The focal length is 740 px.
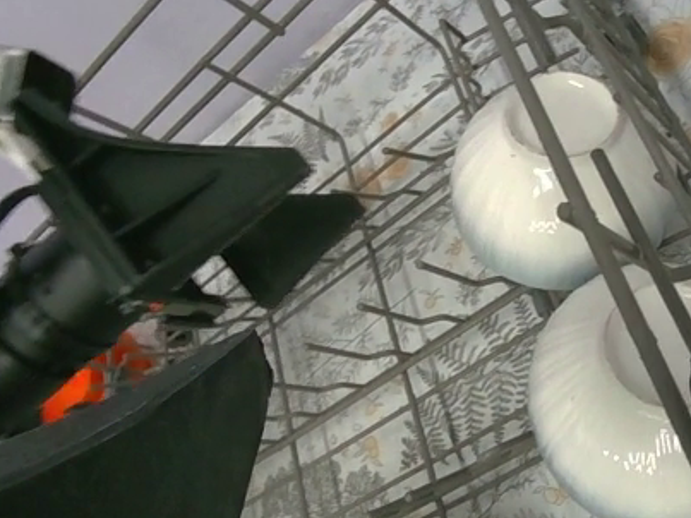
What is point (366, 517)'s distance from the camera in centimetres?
51.1

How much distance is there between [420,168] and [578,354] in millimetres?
302

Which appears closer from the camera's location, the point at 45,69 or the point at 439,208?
the point at 45,69

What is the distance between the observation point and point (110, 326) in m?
0.365

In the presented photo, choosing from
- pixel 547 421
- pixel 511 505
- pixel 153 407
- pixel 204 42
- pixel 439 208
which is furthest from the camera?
pixel 204 42

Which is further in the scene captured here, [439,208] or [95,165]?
[439,208]

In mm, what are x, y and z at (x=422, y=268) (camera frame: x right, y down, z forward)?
(55, 7, 521)

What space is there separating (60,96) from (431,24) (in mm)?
310

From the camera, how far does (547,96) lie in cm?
33.6

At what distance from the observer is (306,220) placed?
401mm

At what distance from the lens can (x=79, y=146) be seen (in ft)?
1.062

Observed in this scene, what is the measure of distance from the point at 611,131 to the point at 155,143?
19.6cm

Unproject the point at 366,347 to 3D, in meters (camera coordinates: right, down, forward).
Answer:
(0.017, 0.065, 0.556)

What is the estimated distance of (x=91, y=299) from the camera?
0.356 metres

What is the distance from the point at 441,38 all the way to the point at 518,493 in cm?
35.2

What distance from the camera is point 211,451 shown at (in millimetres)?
125

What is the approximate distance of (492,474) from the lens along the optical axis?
45.0 centimetres

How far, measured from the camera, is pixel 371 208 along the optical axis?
59.3cm

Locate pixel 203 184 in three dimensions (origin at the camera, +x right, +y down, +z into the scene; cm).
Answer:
(-5.6, -3.0, 31.5)

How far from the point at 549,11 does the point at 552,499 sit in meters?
0.330

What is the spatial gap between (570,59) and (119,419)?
0.450m

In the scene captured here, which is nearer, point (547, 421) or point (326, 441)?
point (547, 421)

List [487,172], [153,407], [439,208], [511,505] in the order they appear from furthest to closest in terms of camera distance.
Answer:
[439,208] → [511,505] → [487,172] → [153,407]
